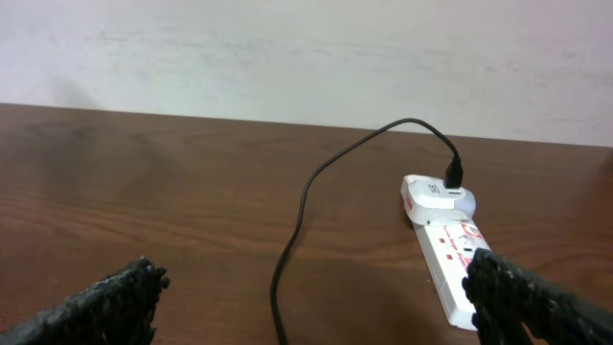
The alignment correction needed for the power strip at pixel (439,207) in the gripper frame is 5.4 inches to the right and 3.8 inches down.
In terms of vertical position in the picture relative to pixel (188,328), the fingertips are further up.
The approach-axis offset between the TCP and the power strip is 8.0 inches.
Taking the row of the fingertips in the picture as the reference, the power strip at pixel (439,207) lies above it.
